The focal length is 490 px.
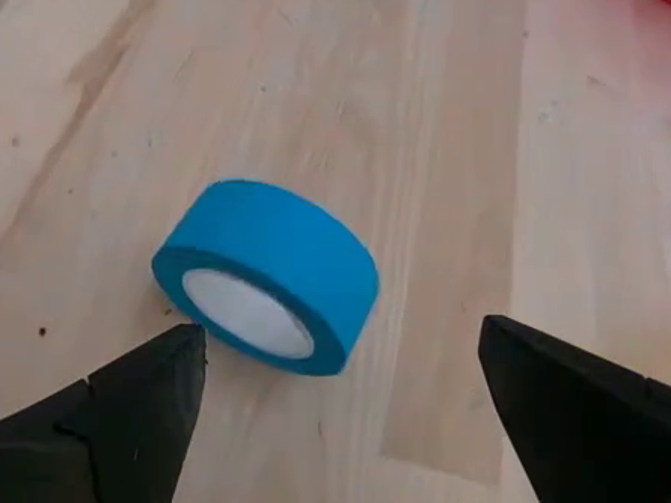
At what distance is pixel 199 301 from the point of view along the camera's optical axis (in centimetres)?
14.6

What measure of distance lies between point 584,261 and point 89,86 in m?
0.235

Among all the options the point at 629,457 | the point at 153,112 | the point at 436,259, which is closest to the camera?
the point at 629,457

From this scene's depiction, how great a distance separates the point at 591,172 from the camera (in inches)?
10.99

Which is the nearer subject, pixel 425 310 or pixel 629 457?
pixel 629 457

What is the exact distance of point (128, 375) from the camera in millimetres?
73

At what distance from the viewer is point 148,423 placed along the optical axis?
2.85 inches

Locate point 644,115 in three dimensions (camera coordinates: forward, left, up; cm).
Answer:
(32.4, -19.4, 8.6)

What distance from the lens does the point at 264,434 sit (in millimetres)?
155

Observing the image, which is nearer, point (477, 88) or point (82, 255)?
point (82, 255)

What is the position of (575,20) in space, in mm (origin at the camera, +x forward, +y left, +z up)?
(339, -159, 154)

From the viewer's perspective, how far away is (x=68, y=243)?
0.154m

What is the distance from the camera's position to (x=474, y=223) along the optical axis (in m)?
0.229

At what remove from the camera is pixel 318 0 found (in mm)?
252

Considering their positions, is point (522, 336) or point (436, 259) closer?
point (522, 336)

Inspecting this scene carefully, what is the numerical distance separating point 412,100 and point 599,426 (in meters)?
0.201

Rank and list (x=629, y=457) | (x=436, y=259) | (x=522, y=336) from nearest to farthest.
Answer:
(x=629, y=457) → (x=522, y=336) → (x=436, y=259)

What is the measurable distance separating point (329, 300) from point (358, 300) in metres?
0.011

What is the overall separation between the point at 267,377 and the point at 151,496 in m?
0.088

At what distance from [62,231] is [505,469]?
17.8 cm

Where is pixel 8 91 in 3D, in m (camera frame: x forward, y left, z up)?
(0.167, 0.119, 0.058)

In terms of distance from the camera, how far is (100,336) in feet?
0.481

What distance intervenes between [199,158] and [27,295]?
0.079 meters
